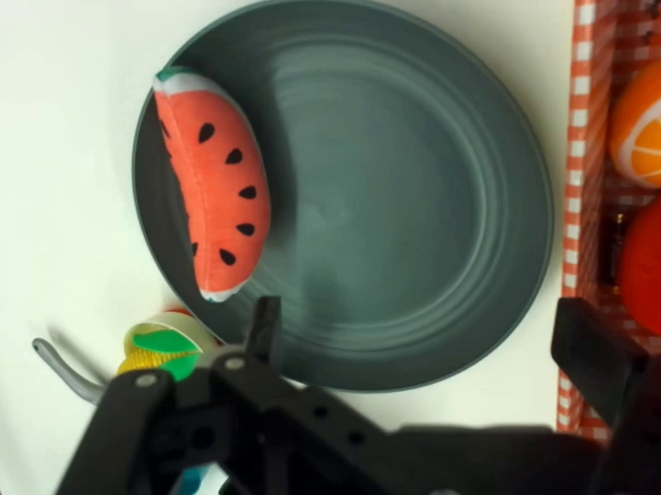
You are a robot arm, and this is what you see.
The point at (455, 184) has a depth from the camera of 291 millimeters.
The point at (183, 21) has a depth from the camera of 301 millimeters.
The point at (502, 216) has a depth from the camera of 284 millimeters.
